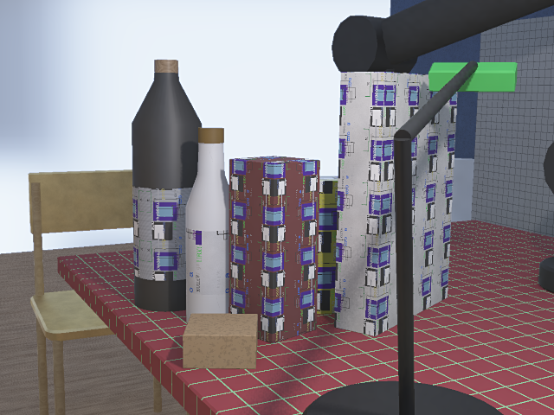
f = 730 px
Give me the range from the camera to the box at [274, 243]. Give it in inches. 31.0 inches
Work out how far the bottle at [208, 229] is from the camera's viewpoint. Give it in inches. 33.0 inches
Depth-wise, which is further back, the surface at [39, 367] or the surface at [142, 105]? the surface at [39, 367]
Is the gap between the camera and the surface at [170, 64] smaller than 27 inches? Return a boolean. false
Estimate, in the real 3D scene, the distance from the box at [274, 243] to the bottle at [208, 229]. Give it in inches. 3.6 inches
